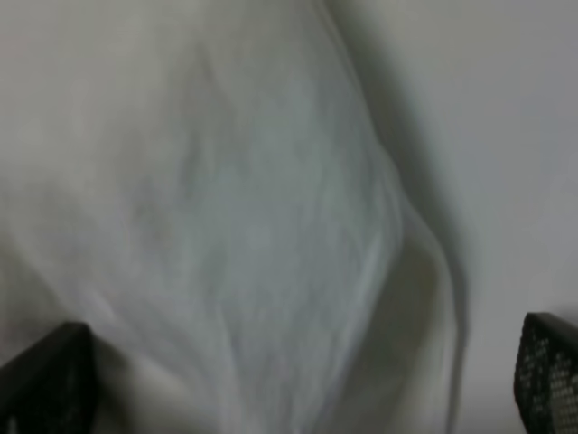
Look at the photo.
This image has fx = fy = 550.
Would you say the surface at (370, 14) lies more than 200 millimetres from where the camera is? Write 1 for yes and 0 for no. 0
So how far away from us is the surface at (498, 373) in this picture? Looks like 14.4 centimetres.
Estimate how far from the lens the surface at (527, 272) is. Its depth is about 14.1 centimetres.
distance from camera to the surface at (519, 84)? The camera is 13.3 centimetres from the surface at (519, 84).
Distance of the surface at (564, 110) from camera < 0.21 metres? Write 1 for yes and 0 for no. 1
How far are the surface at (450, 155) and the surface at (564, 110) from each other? It's about 2.9 centimetres.
